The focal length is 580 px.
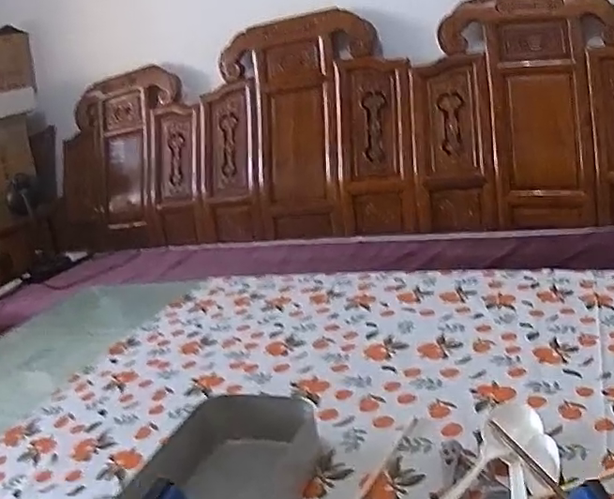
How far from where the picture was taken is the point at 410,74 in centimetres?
156.6

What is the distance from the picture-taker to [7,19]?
2260mm

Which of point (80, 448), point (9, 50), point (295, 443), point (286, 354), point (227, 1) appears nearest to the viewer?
point (295, 443)

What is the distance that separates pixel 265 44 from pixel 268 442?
146.0 centimetres

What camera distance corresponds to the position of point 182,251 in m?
1.83

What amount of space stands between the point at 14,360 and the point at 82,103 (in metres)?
1.48

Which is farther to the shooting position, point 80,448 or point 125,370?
point 125,370

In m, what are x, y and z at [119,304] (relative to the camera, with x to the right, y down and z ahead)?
(-0.364, 0.097, 1.076)

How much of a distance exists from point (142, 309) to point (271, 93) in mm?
964

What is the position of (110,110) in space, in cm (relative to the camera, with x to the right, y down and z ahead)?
(-75.1, -54.4, 207.6)

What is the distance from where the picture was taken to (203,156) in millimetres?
1898

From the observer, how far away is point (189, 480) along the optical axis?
50.5 centimetres

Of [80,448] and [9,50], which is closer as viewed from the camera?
[80,448]

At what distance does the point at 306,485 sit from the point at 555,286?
507 mm

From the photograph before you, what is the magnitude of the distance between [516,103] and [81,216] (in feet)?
5.40

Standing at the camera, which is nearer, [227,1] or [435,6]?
[435,6]

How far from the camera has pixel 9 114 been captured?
205.8 centimetres

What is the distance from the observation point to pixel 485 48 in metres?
1.48

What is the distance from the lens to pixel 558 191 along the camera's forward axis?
1.41 metres

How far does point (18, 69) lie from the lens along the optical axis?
7.149 feet

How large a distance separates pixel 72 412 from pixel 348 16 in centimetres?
134.5

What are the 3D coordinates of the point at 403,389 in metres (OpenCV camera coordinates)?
(0.102, 0.149, 0.597)

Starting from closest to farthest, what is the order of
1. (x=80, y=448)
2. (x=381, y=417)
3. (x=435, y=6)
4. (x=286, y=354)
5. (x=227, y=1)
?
(x=381, y=417)
(x=80, y=448)
(x=286, y=354)
(x=435, y=6)
(x=227, y=1)
